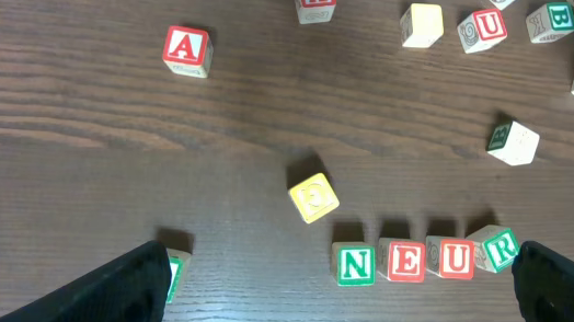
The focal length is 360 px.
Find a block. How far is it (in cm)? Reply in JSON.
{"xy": [188, 52], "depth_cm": 27.7}
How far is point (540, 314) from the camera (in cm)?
8.0
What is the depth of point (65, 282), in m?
0.263
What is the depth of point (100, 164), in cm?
28.0
